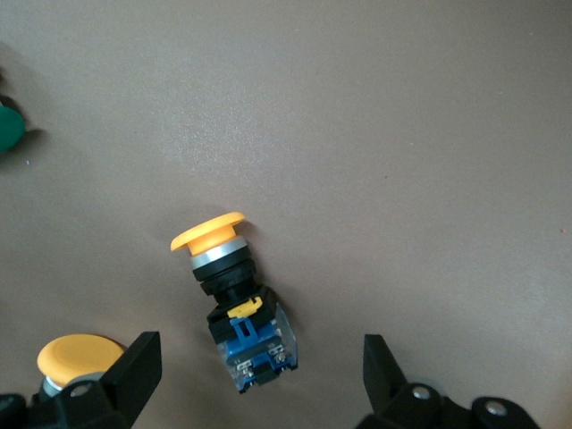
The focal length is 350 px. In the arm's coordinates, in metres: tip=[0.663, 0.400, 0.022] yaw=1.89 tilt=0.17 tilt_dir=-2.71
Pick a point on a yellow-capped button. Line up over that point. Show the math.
Yellow-capped button: at (72, 357)
Spot straight below the gripper: (265, 341)
Error right in the image ≈ -0.093 m
Error up in the image ≈ -0.007 m
Image right, in the arm's axes = (cos(yaw), sin(yaw)) = (cos(1.89), sin(1.89)) = (-0.314, 0.949)
Image up, in the arm's axes = (-sin(yaw), cos(yaw)) = (-0.949, -0.314)
Move = error right · image right + error up · image up = -0.093 · (-0.314, 0.949) + (-0.007) · (-0.949, -0.314) = (0.036, -0.086) m
Goal = tip + move = (0.663, 0.400) + (0.036, -0.086) = (0.699, 0.314) m
Distance to move = √(0.036² + (-0.086)²) = 0.093 m
Already lined up (within 0.02 m)? 0.093 ≥ 0.02, so no
